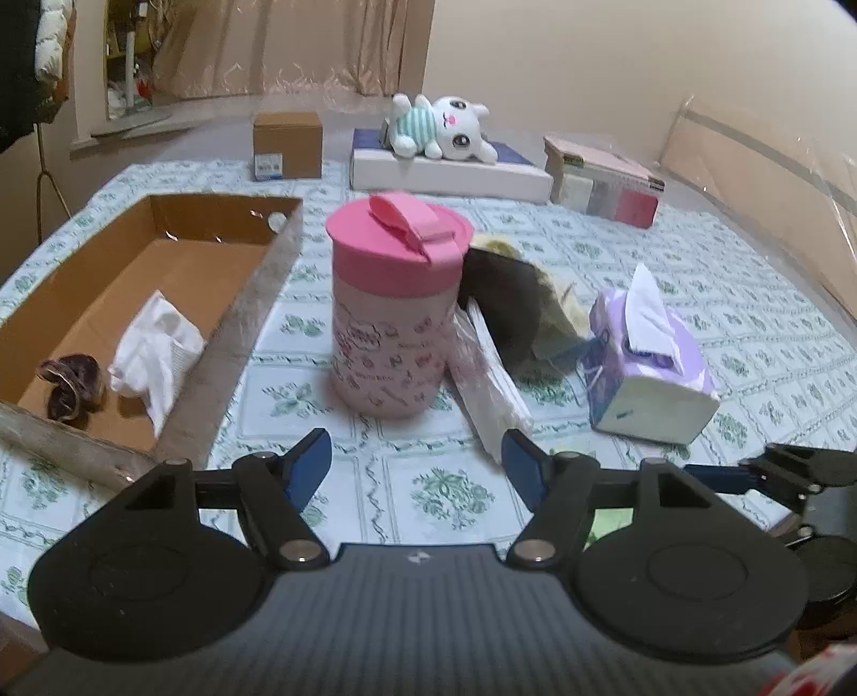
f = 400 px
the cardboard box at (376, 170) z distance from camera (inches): 23.9
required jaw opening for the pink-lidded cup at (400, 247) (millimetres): 74
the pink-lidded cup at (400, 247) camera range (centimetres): 21.2
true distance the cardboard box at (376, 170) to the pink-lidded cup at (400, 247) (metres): 0.459
